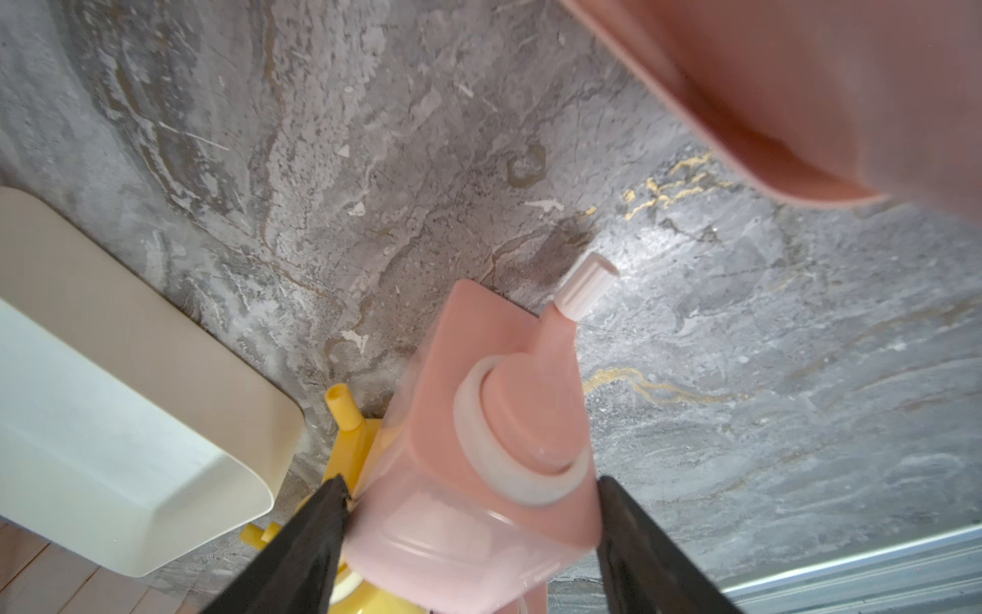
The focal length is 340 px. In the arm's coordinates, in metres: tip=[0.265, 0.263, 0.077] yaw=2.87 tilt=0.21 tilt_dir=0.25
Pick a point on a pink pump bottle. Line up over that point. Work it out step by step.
Pink pump bottle: pixel (475, 514)
Going straight down, the gripper lands at: (473, 498)
Offset right in the picture ~ 0.003 m
Offset up in the picture ~ 0.016 m, ignoring height (the point only appears below the landing spot because of the viewpoint)
Picture right, in the arm's axes = (cos(yaw), sin(yaw)) = (cos(2.87), sin(2.87)) = (-0.963, 0.268)
Picture up, in the arm's axes = (-sin(yaw), cos(yaw)) = (-0.268, -0.963)
Move = offset right * picture right + offset up * picture up = 0.003 * (-0.963, 0.268) + 0.016 * (-0.268, -0.963) = (-0.007, -0.015) m
Target = tip + move = (0.265, 0.263) + (-0.007, -0.015) = (0.258, 0.248) m
Distance to move = sqrt((-0.007)**2 + (-0.015)**2) = 0.017 m
Lined up to begin with (within 0.02 m)? 0.017 < 0.02, so yes
